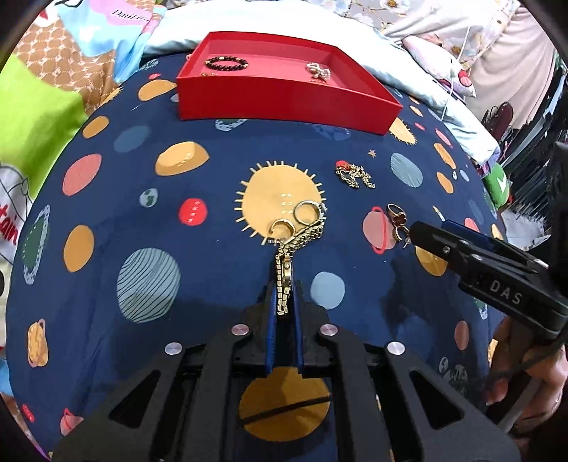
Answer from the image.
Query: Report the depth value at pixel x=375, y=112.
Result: Pixel x=375, y=112 has a depth from the camera of 203 mm.
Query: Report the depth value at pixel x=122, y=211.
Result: Pixel x=122, y=211 has a depth from the camera of 126 mm.
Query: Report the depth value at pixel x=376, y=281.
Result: Pixel x=376, y=281 has a depth from the camera of 146 mm.
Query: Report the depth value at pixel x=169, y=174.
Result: Pixel x=169, y=174 has a depth from the camera of 149 mm.
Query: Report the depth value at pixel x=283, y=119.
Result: Pixel x=283, y=119 has a depth from the camera of 205 mm.
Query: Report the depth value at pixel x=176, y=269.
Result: Pixel x=176, y=269 has a depth from the camera of 120 mm.
